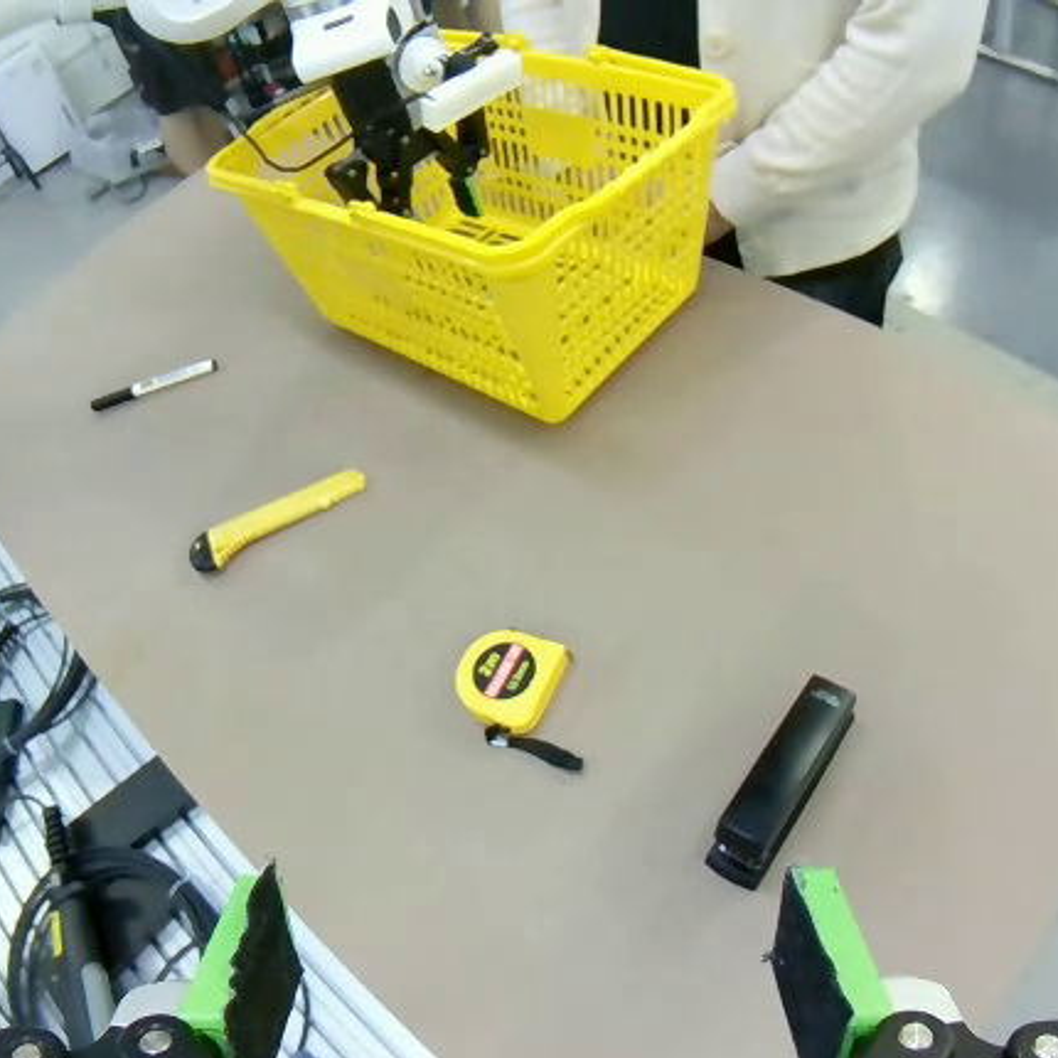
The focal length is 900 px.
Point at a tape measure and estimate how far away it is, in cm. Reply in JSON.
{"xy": [510, 670], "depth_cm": 53.0}
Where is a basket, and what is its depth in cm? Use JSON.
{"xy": [532, 296], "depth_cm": 51.0}
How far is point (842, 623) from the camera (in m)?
0.53
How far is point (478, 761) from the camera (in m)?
0.53
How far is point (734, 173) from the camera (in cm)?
67.8
